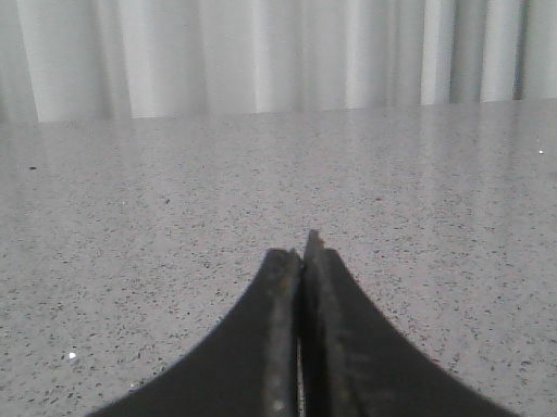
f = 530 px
| nearest pick (point <284, 9>, point <81, 361>) | point <81, 361> |
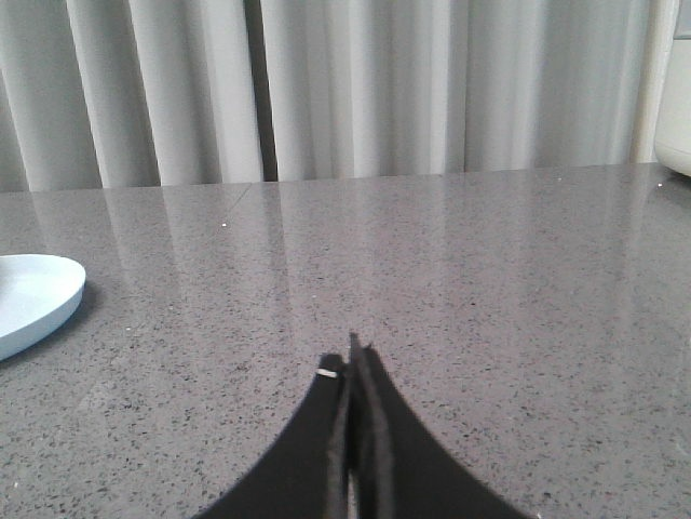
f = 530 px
| nearest pick (point <117, 368>, point <162, 156>) | point <117, 368> |
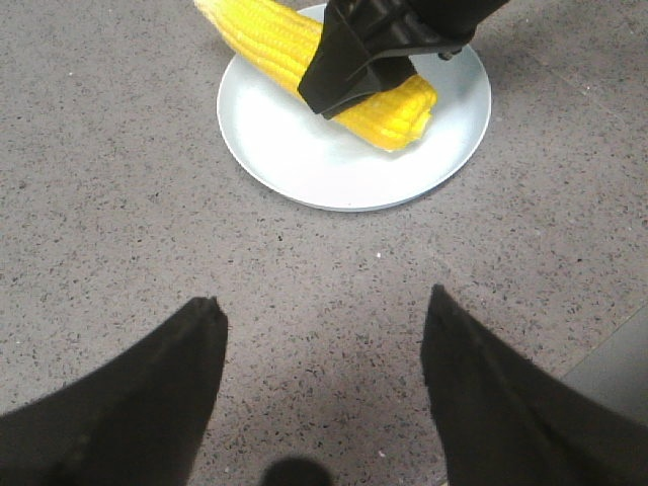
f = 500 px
| nearest pick (point <257, 458>, point <338, 265>) | point <257, 458> |
